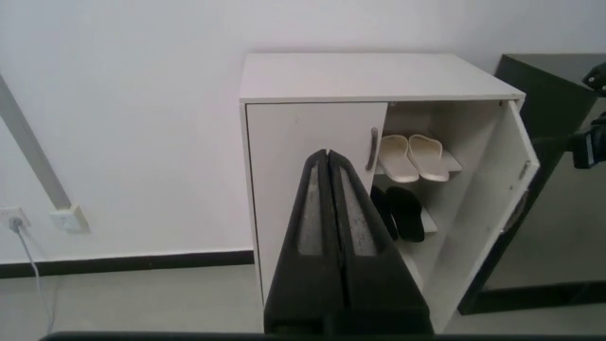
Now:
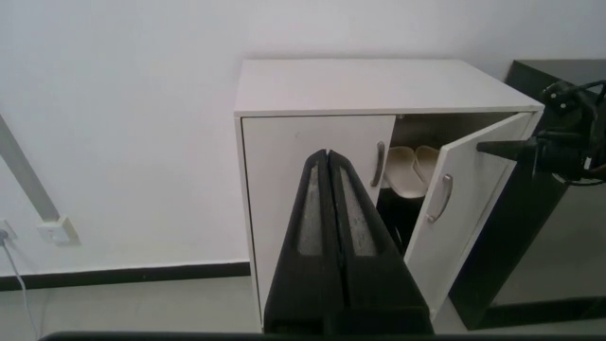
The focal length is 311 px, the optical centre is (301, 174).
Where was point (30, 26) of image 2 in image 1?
[49, 23]
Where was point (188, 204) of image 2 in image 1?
[194, 193]
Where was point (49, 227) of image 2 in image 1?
[62, 215]
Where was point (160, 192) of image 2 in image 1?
[167, 181]
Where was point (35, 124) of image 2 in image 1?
[50, 115]
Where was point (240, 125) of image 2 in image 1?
[245, 111]
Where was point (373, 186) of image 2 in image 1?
[367, 170]
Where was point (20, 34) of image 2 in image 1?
[39, 30]
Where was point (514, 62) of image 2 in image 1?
[503, 56]
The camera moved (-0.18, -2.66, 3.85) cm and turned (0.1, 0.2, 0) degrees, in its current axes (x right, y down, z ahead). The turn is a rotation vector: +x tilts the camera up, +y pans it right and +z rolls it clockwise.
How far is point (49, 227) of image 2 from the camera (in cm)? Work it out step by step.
Same point in image 1: (62, 215)
Lens distortion: small
Without the rotation = (62, 215) rotated by (-0.1, -0.2, 0) degrees = (60, 216)
Parallax in x = 60 − 49 = 11 px
Pixels from centre = 60 − 301 = -241 px
Depth = (focal length × move right − pixels from centre × move ahead) ÷ parallax = (311 × (-0.18) − (-241) × 3.85) ÷ 11 = (-55.98 − (-927.85)) ÷ 11 = 871.87 ÷ 11 = 79.3 cm
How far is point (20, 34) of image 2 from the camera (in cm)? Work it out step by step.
Same point in image 1: (39, 30)
Lens distortion: small
Without the rotation = (39, 30) rotated by (-0.1, -0.2, 0) degrees = (37, 30)
Parallax in x = 37 − 20 = 17 px
Pixels from centre = 37 − 301 = -264 px
Depth = (focal length × move right − pixels from centre × move ahead) ÷ parallax = (311 × (-0.18) − (-264) × 3.85) ÷ 17 = (-55.98 − (-1016.4)) ÷ 17 = 960.42 ÷ 17 = 56.5 cm
